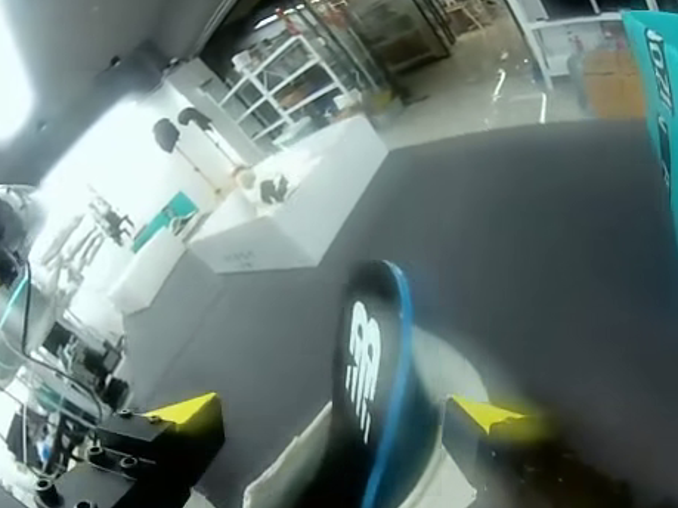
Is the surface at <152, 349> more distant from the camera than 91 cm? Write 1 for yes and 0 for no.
0
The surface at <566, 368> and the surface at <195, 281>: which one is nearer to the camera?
surface at <566, 368>
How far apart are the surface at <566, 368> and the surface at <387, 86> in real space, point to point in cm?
370.1
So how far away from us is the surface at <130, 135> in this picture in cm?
361.6
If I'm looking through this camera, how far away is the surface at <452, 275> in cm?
27.9
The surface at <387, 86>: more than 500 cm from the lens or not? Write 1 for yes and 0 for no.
0
